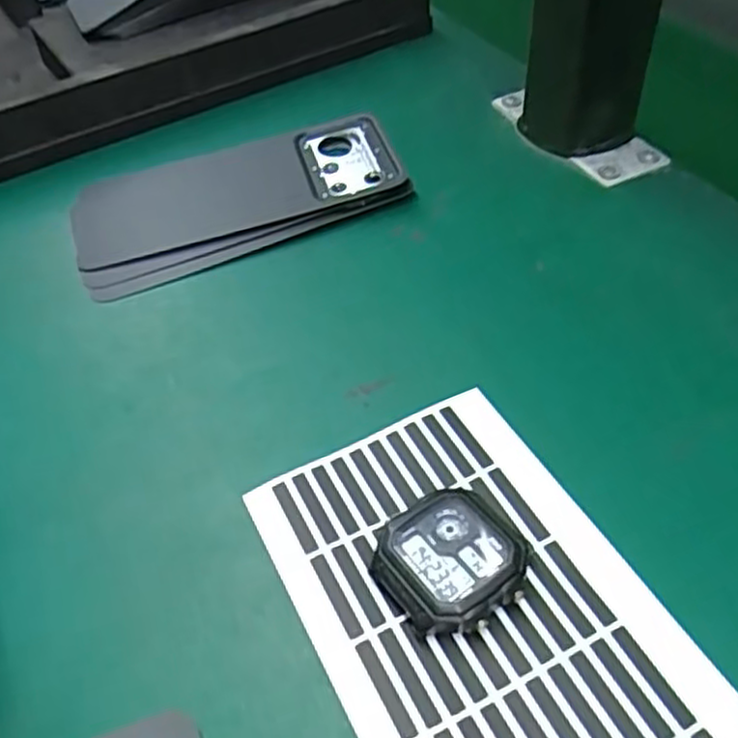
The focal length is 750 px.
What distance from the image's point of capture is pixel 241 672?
0.216 m

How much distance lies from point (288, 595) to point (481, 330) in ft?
0.422

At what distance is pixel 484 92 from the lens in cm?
41.9

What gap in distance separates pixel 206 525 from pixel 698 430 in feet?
0.560

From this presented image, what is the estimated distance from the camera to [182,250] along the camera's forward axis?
0.345m

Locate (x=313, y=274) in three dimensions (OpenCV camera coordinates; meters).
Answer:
(-0.025, -0.042, 0.333)

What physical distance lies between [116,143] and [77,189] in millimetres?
39

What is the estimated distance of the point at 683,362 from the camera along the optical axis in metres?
0.279

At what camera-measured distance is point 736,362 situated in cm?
27.6

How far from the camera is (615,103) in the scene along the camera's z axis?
1.181 feet

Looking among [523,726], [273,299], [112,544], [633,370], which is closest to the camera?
[523,726]

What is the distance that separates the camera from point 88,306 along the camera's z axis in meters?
0.329

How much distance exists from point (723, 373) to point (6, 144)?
366mm

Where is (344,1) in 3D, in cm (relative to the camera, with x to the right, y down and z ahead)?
(-1.4, -21.4, 43.7)

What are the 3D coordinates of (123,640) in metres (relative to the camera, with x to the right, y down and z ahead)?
(-0.074, 0.082, 0.225)

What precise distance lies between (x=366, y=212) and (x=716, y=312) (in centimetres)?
16.0

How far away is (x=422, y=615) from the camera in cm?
21.4

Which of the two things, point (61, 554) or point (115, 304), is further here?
point (115, 304)

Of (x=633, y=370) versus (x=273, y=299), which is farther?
(x=273, y=299)

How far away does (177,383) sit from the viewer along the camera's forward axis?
29.8 centimetres

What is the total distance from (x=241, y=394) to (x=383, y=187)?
5.08 inches

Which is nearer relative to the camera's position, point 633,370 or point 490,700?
point 490,700

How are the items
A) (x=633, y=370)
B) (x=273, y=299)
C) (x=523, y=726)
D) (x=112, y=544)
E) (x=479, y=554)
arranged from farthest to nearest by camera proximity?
(x=273, y=299)
(x=633, y=370)
(x=112, y=544)
(x=479, y=554)
(x=523, y=726)
